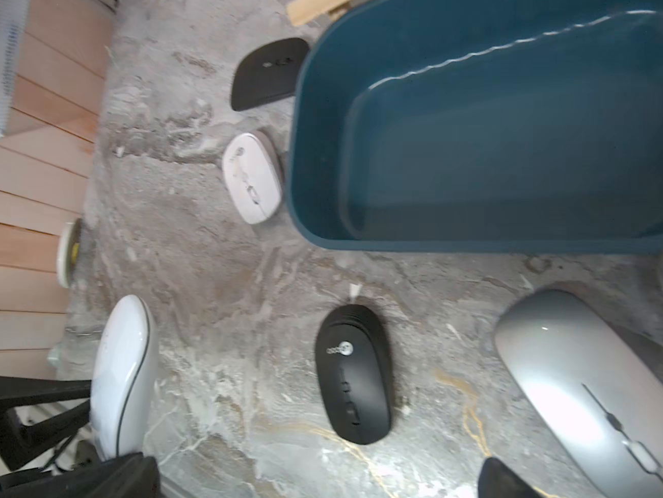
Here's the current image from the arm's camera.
Operator: If this photo were rotated 180 degrees, which would then sit nearer the top edge, the silver mouse seen at <634, 440> or the matt black mouse seen at <352, 353>?
Robot: the silver mouse
Operator: In a horizontally flipped copy of this photo, which side would the matt black mouse seen at <352, 353> be on compared with the silver mouse seen at <634, 440>, left or right?
Robot: right
Operator: If the camera may only move in a straight line, which of the silver mouse seen at <634, 440> or the matt black mouse seen at <352, 353> is the longer trip to bump?
Robot: the matt black mouse
Operator: Does hugging the left side of the frame give more or less clearance from the silver mouse seen at <634, 440> than hugging the right side?
Robot: more
Operator: If they were exactly equal in size, which would fill less of the frame: the silver mouse seen at <634, 440> or the matt black mouse seen at <352, 353>?
Robot: the matt black mouse
